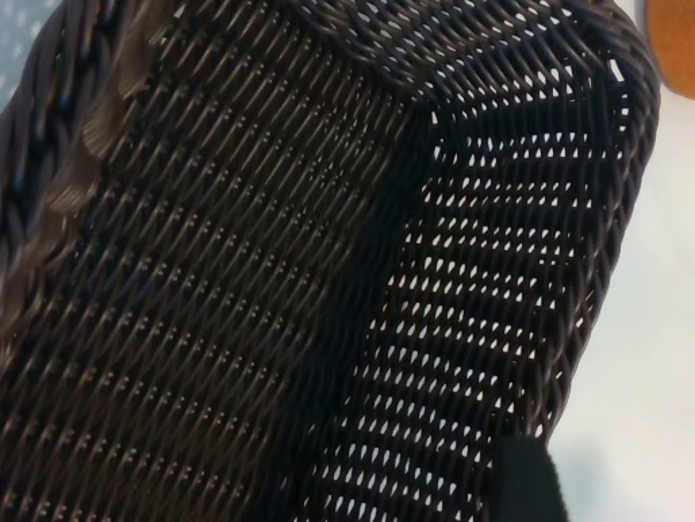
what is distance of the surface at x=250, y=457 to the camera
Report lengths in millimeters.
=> 303
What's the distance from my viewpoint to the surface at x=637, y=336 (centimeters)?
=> 47.9
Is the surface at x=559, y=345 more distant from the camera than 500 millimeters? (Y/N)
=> N
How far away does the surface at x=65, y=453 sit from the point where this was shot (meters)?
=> 0.260
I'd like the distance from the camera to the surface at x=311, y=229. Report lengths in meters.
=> 0.308
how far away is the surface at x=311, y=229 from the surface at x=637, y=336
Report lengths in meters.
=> 0.284
